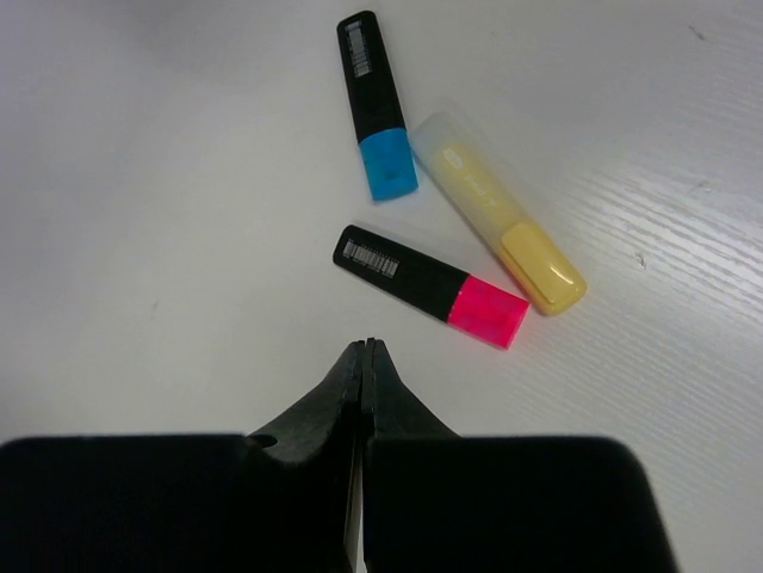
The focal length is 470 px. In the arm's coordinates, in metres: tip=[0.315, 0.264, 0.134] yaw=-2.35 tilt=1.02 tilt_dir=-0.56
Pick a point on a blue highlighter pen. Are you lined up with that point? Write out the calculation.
Blue highlighter pen: pixel (377, 114)
Spot straight below the gripper: (441, 346)
Offset right in the picture: about -0.027 m
Offset up in the picture: about 0.122 m
Picture right, in the arm's axes = (cos(yaw), sin(yaw)) = (cos(-2.35), sin(-2.35)) = (-0.703, -0.711)
Picture up, in the arm's axes = (-sin(yaw), cos(yaw)) = (0.711, -0.703)
Move = offset right * picture right + offset up * picture up = -0.027 * (-0.703, -0.711) + 0.122 * (0.711, -0.703) = (0.106, -0.067) m
New position = tip + move = (0.315, 0.264) + (0.106, -0.067) = (0.421, 0.197) m
Length of the move = sqrt(0.106^2 + (-0.067)^2) = 0.125 m
Lined up (within 0.02 m)? 0.125 >= 0.02, so no
